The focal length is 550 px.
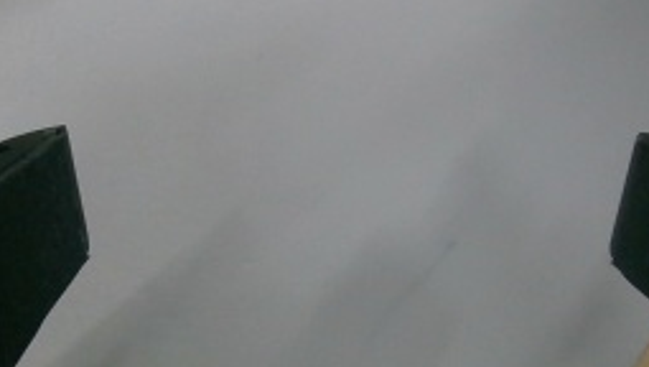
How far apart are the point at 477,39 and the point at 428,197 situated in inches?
2.23

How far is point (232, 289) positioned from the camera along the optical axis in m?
0.123

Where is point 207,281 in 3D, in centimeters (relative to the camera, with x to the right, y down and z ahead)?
(-2.6, 2.2, 12.3)

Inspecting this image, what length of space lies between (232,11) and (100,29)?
38 mm

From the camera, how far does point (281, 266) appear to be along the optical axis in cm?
12.7

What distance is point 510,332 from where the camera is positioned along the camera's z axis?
0.124 metres

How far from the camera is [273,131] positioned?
143mm

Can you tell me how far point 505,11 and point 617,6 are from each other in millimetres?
38

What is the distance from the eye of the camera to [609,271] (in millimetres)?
133

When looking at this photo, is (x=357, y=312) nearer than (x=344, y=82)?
Yes

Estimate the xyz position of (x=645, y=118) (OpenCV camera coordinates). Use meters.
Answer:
(0.089, -0.018, 0.155)

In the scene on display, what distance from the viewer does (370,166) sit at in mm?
141

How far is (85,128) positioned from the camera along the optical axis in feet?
0.457

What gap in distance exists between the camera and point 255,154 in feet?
0.458

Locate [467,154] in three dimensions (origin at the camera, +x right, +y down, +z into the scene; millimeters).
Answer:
(37, -8, 145)

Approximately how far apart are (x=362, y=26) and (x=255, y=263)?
0.079 m

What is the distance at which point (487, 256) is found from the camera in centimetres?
13.2

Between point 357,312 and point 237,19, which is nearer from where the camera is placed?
point 357,312

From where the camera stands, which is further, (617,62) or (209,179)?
(617,62)

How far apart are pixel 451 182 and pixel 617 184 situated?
0.144 ft

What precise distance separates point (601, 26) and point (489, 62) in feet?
0.136
